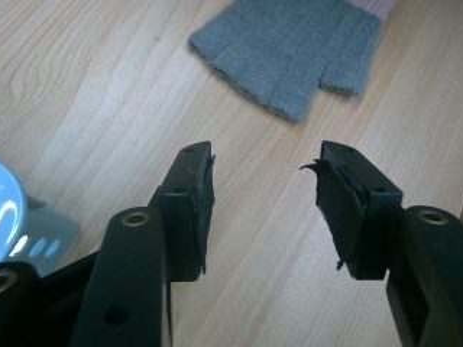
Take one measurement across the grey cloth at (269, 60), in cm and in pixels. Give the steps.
Real span ≈ 11.5 cm
Endpoints: (207, 60), (369, 60)
Apparent span = 369 - 207 = 162 px
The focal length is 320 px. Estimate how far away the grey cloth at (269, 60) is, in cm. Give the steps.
Depth = focal length · real span / apparent span = 320 · 11.5 / 162 = 22.7 cm
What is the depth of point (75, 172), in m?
0.179
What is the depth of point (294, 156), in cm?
20.2
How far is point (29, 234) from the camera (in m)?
0.121
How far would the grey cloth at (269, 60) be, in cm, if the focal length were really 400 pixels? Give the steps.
Depth = focal length · real span / apparent span = 400 · 11.5 / 162 = 28.4 cm
